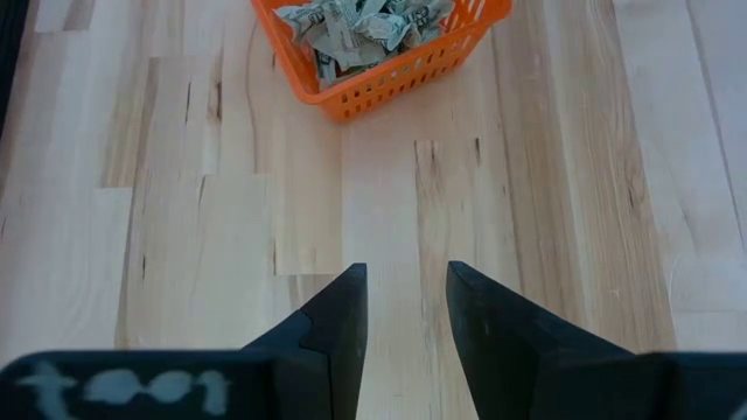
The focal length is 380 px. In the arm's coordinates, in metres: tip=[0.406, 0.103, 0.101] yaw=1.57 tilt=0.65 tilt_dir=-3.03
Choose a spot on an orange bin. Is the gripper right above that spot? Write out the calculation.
Orange bin: at (403, 68)
Spot straight below the gripper: (411, 303)
Offset right in the image: about -0.001 m
Offset up in the image: about 0.112 m
Image right, in the arm's axes = (cos(yaw), sin(yaw)) = (cos(1.57), sin(1.57)) = (0.001, 1.000)
Image up, in the arm's axes = (-sin(yaw), cos(yaw)) = (-1.000, 0.001)
Move = offset right * image right + offset up * image up = -0.001 * (0.001, 1.000) + 0.112 * (-1.000, 0.001) = (-0.112, -0.001) m
Target = tip + move = (0.406, 0.103) + (-0.112, -0.001) = (0.294, 0.102) m
Length of the move = sqrt((-0.112)^2 + (-0.001)^2) = 0.112 m
Lined up (within 0.02 m)? 0.112 >= 0.02, so no
